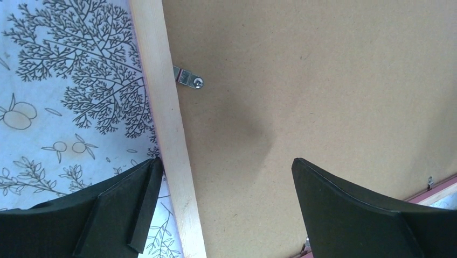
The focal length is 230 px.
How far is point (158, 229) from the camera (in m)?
0.166
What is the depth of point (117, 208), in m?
0.091
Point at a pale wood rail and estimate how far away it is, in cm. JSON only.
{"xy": [164, 135], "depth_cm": 14.1}
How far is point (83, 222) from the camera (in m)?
0.070
